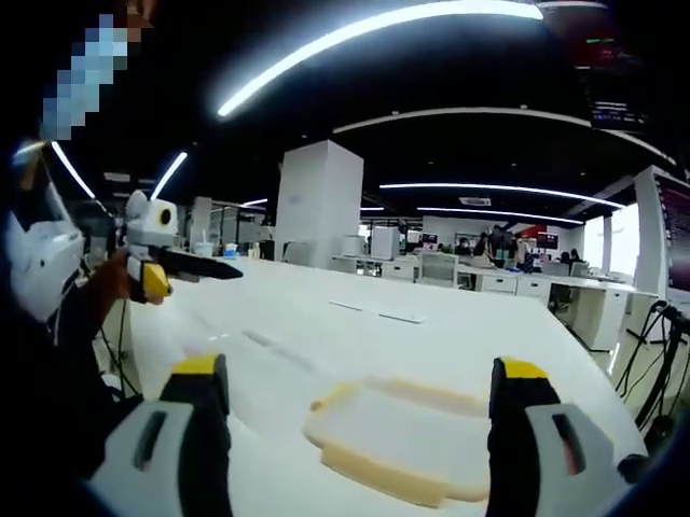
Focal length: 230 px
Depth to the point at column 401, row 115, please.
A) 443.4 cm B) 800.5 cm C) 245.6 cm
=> C
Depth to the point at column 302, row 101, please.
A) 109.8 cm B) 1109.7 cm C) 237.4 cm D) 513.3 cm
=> C
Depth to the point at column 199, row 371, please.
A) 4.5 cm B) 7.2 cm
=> B
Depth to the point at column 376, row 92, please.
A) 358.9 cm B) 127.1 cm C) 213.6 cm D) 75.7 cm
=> C
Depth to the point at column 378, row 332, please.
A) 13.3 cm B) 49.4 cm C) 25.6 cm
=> B
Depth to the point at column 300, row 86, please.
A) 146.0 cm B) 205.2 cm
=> B
